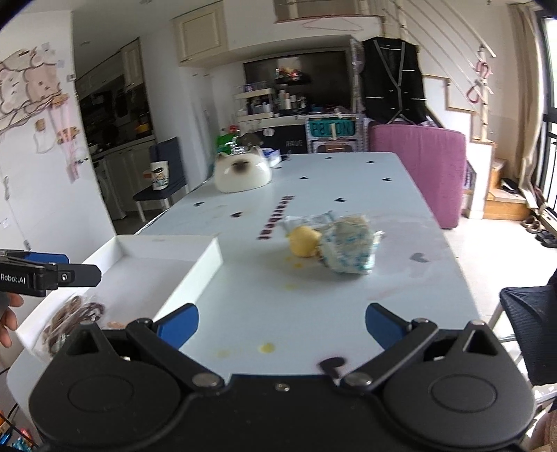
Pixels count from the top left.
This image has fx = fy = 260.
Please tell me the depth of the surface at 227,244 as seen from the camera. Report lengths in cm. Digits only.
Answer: 49.2
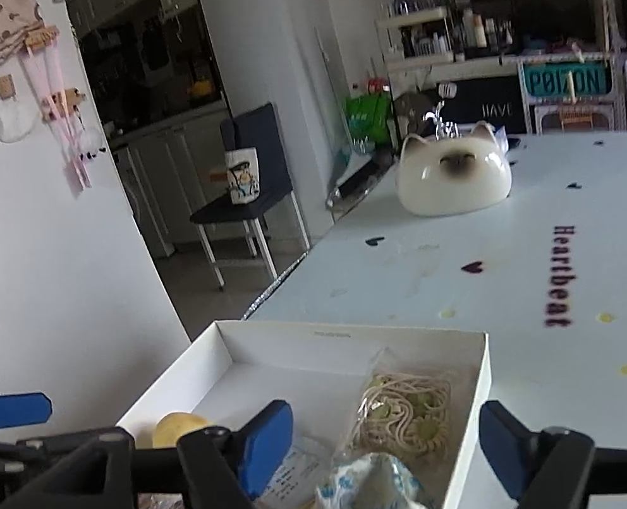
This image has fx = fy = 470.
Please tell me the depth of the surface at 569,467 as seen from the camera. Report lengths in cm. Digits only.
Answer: 6.6
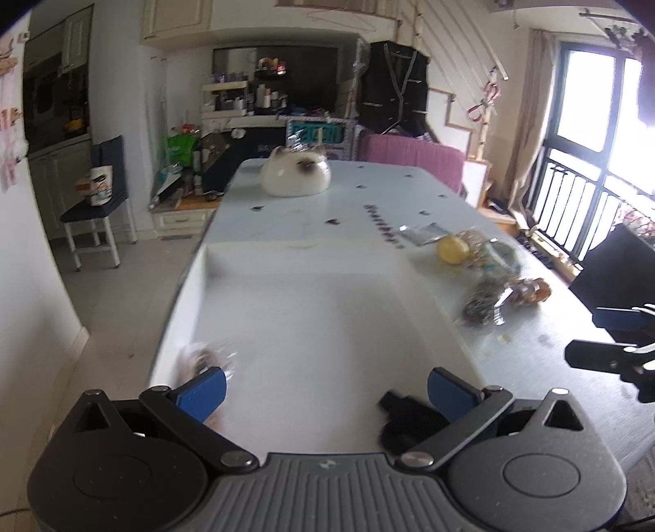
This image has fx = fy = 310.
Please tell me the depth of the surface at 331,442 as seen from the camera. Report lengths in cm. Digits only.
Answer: 23.3
